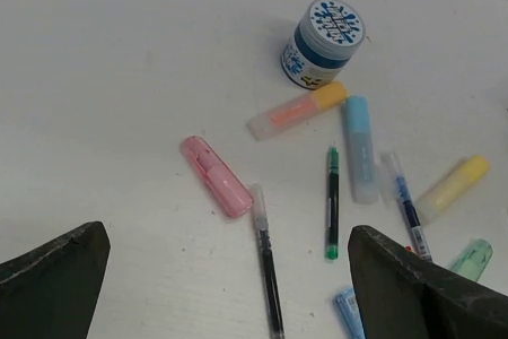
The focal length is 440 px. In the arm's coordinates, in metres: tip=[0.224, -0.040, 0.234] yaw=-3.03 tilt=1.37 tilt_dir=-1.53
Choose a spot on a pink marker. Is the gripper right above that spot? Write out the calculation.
Pink marker: at (217, 175)
Spot straight below the gripper: (145, 331)
Error right in the picture ~ 0.047 m
Error up in the picture ~ 0.132 m
Picture right, in the arm's axes = (cos(yaw), sin(yaw)) = (cos(-3.03), sin(-3.03)) = (-0.994, -0.111)
Picture up, in the arm's axes = (-sin(yaw), cos(yaw)) = (0.111, -0.994)
Move = error right * picture right + error up * picture up = 0.047 * (-0.994, -0.111) + 0.132 * (0.111, -0.994) = (-0.032, -0.136) m
New position = tip + move = (0.224, -0.040) + (-0.032, -0.136) = (0.192, -0.176) m
Length of the move = sqrt((-0.032)**2 + (-0.136)**2) = 0.140 m
Lined up (within 0.02 m)? 0.140 >= 0.02, so no
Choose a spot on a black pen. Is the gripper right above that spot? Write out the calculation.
Black pen: at (268, 270)
Spot straight below the gripper: (145, 331)
Error right in the picture ~ 0.096 m
Error up in the picture ~ 0.053 m
Picture right, in the arm's axes = (cos(yaw), sin(yaw)) = (cos(-3.03), sin(-3.03)) = (-0.994, -0.111)
Picture up, in the arm's axes = (-sin(yaw), cos(yaw)) = (0.111, -0.994)
Move = error right * picture right + error up * picture up = 0.096 * (-0.994, -0.111) + 0.053 * (0.111, -0.994) = (-0.090, -0.063) m
New position = tip + move = (0.224, -0.040) + (-0.090, -0.063) = (0.134, -0.103) m
Length of the move = sqrt((-0.090)**2 + (-0.063)**2) = 0.110 m
Lined up (within 0.02 m)? 0.110 >= 0.02, so no
